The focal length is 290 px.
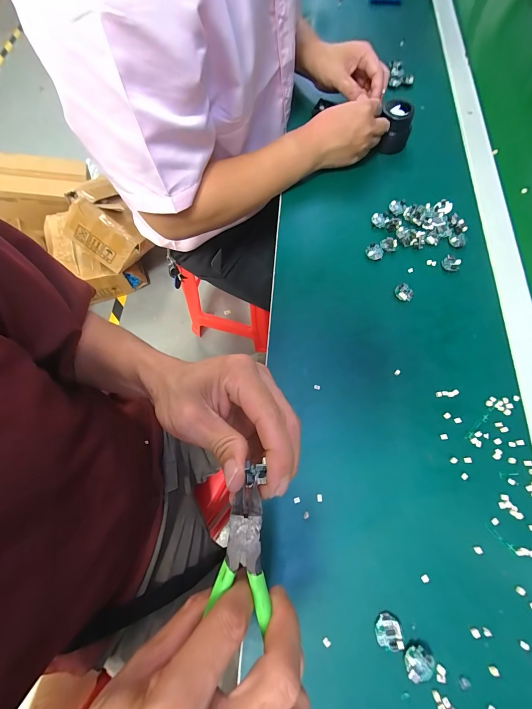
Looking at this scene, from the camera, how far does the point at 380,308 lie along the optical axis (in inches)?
15.00

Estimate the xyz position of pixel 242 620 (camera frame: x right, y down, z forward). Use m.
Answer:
(-0.013, 0.142, 0.155)

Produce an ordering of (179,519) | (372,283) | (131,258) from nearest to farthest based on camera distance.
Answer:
(372,283) → (179,519) → (131,258)

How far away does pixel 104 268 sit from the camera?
3.379 feet

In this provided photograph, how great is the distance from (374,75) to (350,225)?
0.24 metres

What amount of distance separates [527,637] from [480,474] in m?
0.14

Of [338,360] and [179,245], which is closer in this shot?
[338,360]

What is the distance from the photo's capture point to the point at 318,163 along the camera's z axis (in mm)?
432

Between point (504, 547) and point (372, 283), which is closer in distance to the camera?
point (504, 547)

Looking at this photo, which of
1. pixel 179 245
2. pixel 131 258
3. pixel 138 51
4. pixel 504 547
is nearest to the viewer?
pixel 138 51

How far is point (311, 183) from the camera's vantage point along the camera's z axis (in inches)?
18.08

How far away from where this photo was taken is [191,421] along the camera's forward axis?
0.633 feet

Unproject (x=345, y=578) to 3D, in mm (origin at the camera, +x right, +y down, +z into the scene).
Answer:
(76, 213, 277)

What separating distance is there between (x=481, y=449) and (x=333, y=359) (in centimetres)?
18.7

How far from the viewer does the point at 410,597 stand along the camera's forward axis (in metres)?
0.27

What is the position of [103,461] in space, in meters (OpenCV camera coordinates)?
(-0.172, 0.114, 0.306)

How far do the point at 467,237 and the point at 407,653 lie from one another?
0.48 meters

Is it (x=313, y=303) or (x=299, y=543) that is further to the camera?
(x=313, y=303)

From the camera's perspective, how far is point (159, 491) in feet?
1.32

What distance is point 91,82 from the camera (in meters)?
0.27

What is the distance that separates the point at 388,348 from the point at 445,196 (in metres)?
0.27

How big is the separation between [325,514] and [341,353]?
181mm

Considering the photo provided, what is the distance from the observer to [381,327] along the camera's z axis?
0.37 m
